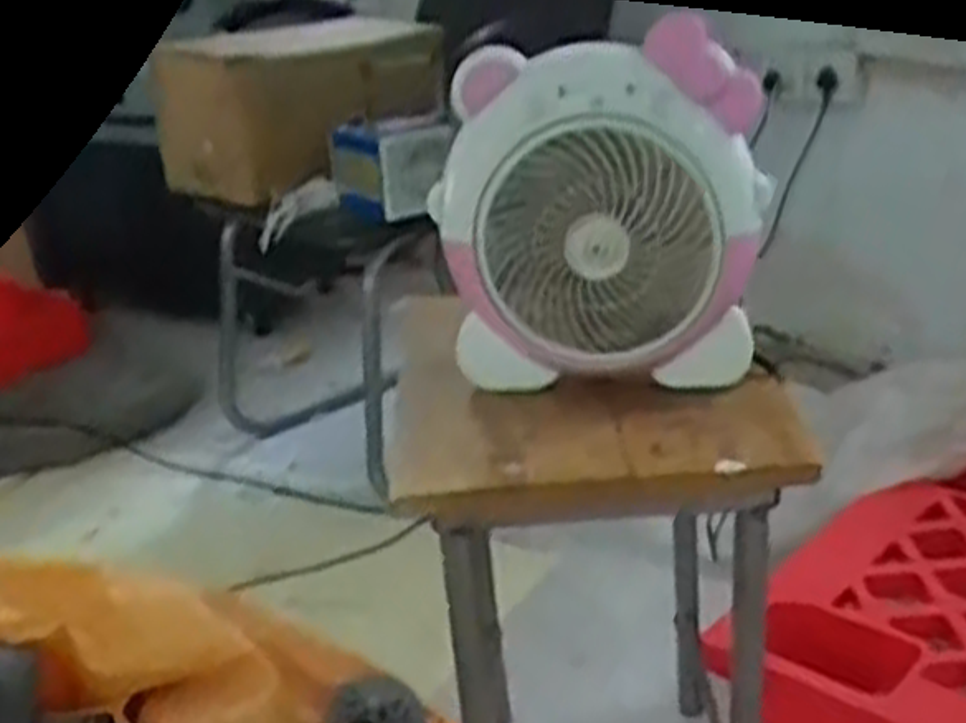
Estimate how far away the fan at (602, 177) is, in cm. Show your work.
Endpoints: (669, 12), (669, 388)
True size ≈ 30.1 cm
Size in the image = 388 − 12 = 376 px
Focal length ≈ 1230 px
Distance from the camera = focal length × true size / size in the image = 1230 × 30.1 / 376 = 98.5 cm
